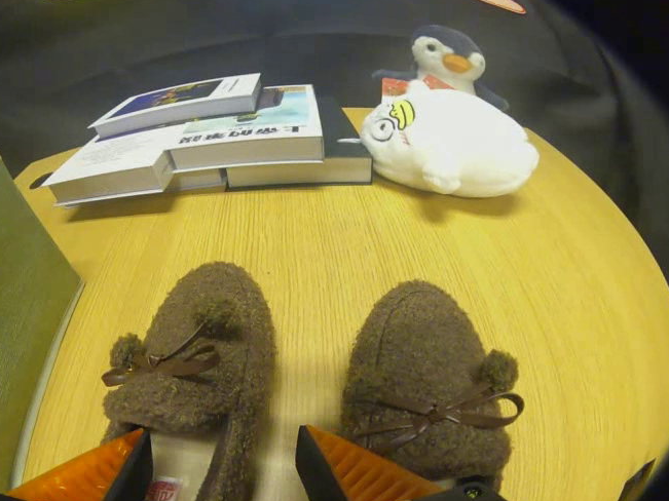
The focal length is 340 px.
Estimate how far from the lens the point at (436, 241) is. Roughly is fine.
Around 12 in
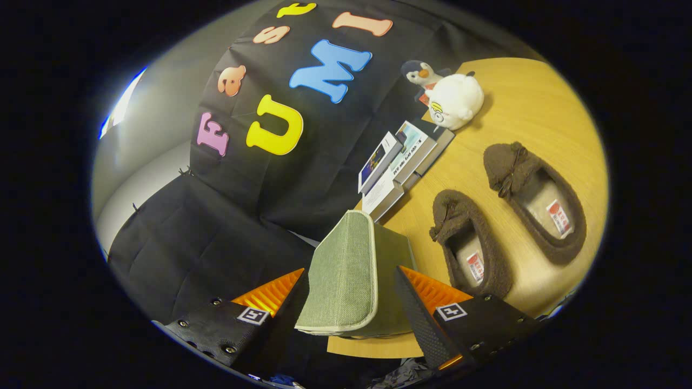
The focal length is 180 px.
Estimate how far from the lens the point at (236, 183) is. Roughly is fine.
Around 38 in
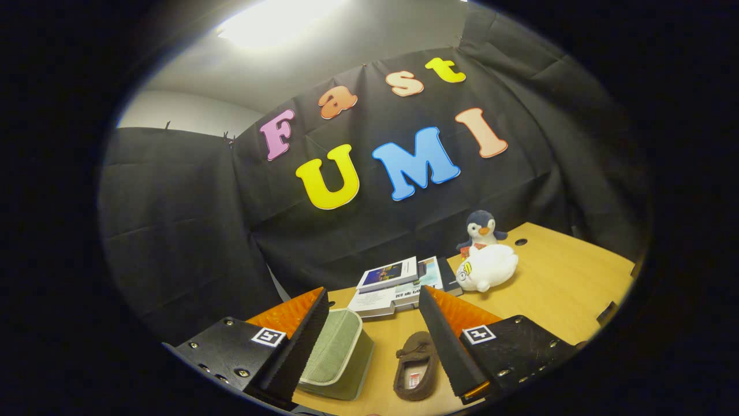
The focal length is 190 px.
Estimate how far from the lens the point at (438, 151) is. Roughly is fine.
Around 32 in
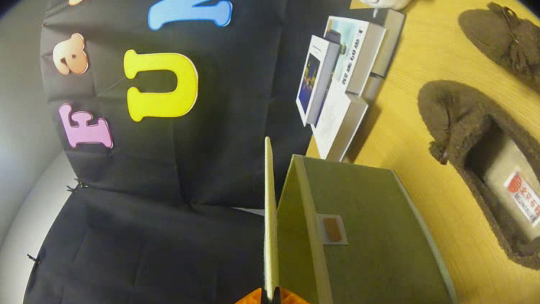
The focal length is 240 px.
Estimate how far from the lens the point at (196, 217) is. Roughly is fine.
Around 40 in
